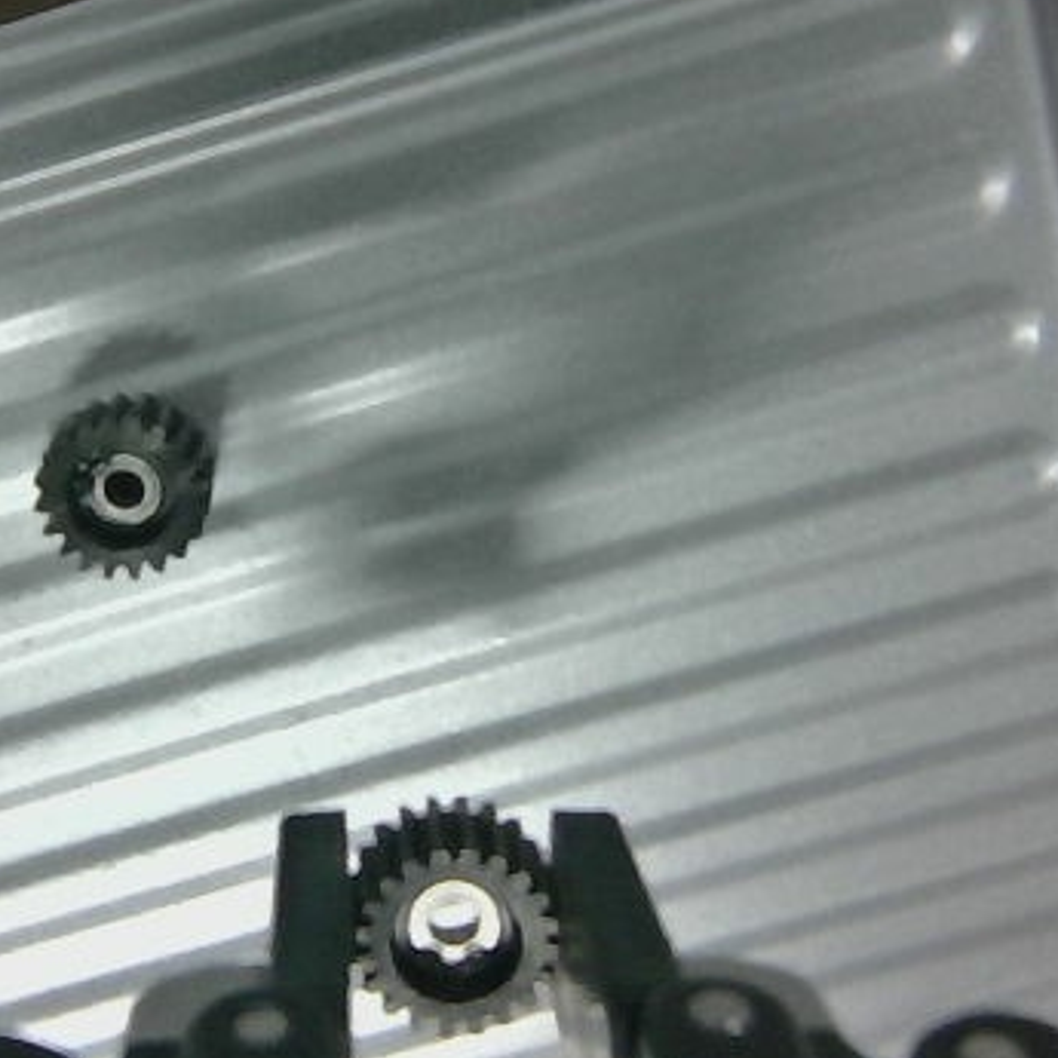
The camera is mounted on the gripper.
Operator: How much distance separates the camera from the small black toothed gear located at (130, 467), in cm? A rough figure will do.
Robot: Roughly 17 centimeters.
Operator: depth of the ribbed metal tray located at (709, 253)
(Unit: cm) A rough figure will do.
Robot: Somewhere near 18 centimeters.
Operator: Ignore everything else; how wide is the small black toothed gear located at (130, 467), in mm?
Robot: Maybe 20 millimeters.
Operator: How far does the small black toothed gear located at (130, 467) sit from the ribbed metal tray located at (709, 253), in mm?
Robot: It's about 77 millimeters.
